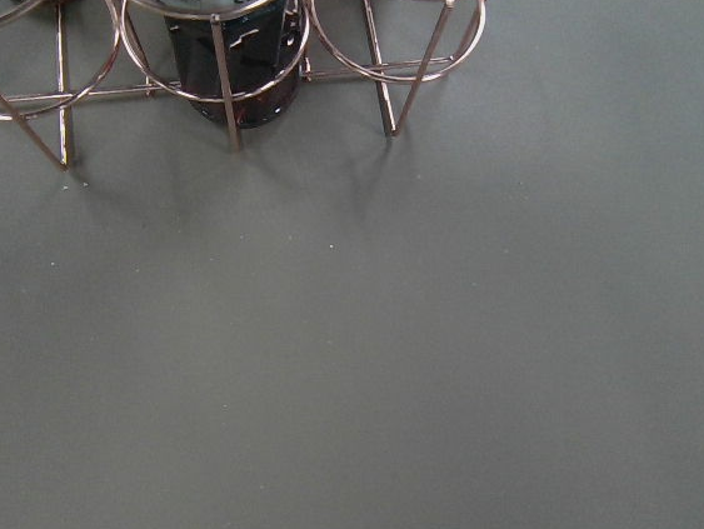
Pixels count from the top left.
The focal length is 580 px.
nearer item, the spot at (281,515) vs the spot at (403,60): the spot at (281,515)
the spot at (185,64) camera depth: 25.9 cm
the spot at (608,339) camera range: 31.0 cm
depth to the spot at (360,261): 30.5 cm
